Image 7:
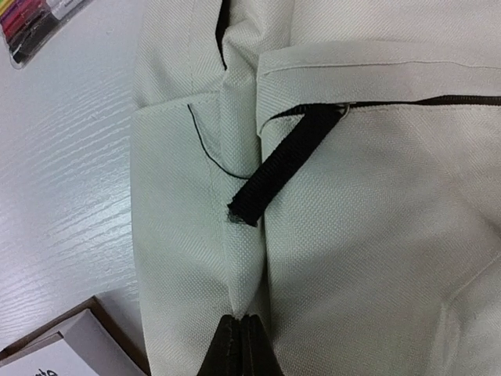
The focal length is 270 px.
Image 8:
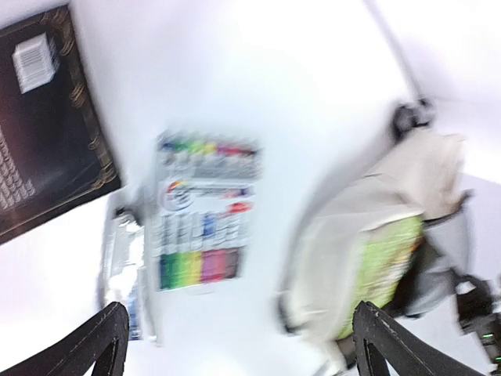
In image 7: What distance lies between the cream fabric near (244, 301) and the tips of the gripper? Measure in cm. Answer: 0.9
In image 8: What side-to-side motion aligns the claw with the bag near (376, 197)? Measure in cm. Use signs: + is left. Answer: -16.0
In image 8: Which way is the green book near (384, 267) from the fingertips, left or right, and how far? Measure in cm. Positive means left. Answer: -19.8
